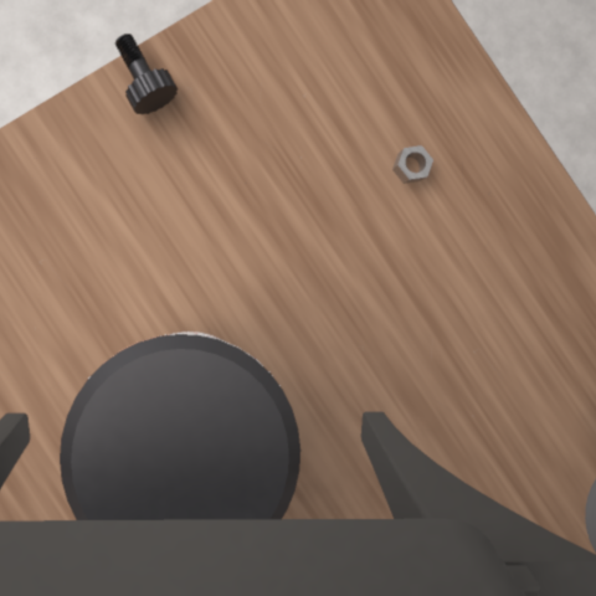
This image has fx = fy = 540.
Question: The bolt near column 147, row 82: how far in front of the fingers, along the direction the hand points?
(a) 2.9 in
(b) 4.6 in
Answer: b

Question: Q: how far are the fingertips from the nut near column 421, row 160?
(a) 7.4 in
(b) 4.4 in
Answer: a

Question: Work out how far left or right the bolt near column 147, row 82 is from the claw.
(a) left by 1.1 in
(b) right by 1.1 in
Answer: a

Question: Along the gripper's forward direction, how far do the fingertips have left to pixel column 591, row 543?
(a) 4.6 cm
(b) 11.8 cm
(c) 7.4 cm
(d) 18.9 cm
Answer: c

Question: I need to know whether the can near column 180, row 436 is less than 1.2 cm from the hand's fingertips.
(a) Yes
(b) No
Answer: b

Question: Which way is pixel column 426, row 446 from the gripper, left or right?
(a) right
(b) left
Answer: a

